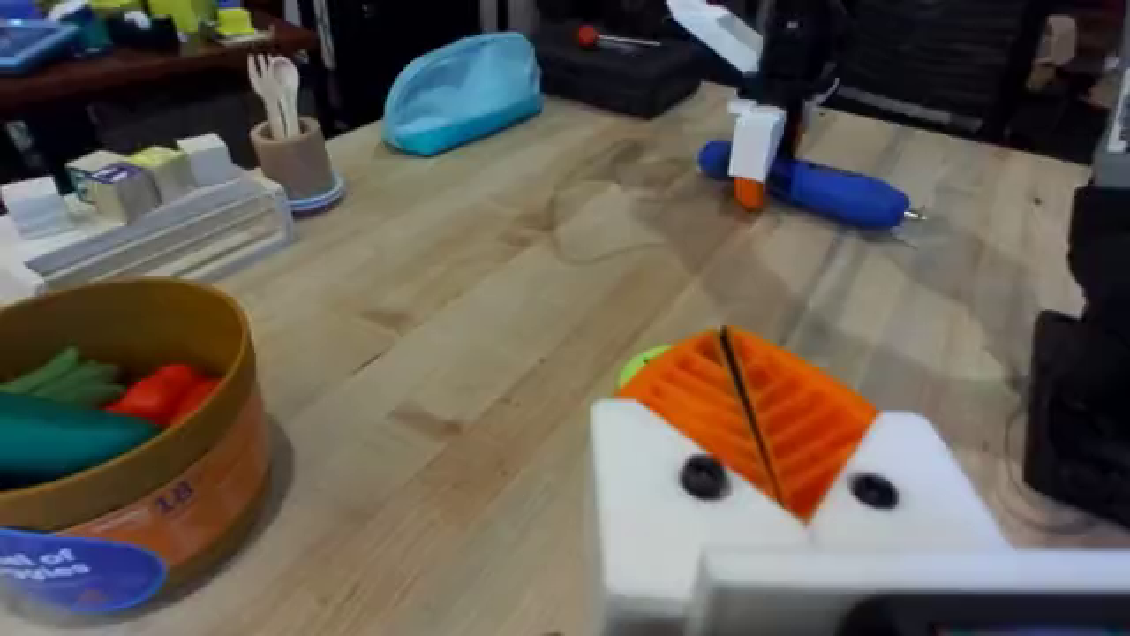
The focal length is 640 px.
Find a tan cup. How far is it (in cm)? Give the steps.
Position in the image: (292, 158)
Edges: (262, 166), (325, 149)
Apparent size = sqrt((325 - 262)**2 + (166 - 149)**2) = 65 px
Real size ~ 5.5 cm
Distance = focal length * real size / apparent size = 640 * 5.5 / 65 = 54.2 cm
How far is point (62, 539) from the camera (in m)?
0.242
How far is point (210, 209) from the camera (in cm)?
50.2
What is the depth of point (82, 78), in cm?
117.0
